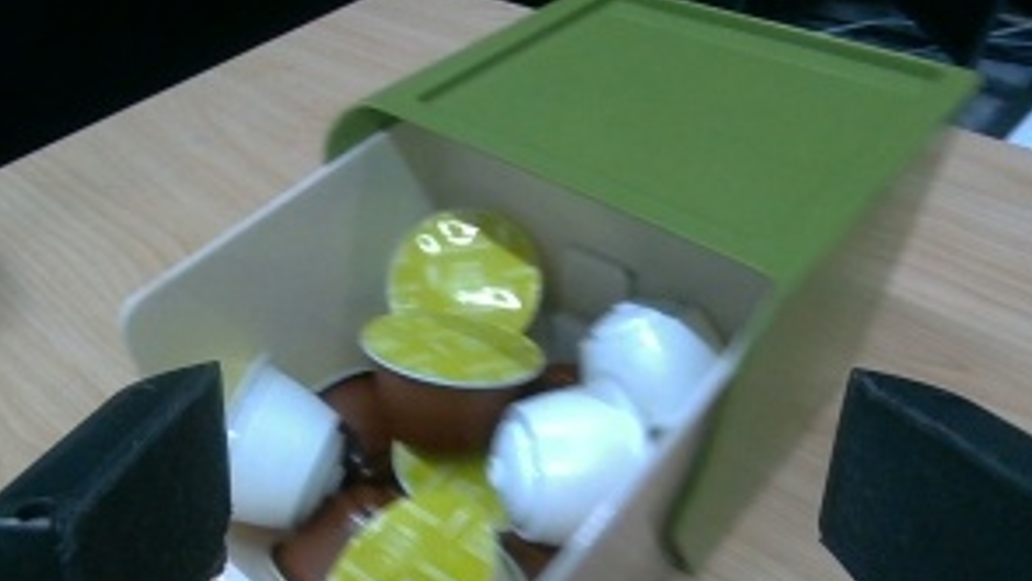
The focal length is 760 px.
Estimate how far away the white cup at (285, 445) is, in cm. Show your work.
Real size ≈ 4.3 cm
Edge pixels: (285, 376), (285, 526)
Size in the image = 526 − 376 = 150 px
Depth = focal length × real size ÷ size in the image = 760 × 4.3 ÷ 150 = 21.8 cm
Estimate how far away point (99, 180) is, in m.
0.46
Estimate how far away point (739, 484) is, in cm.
23.6
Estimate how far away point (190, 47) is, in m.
0.90
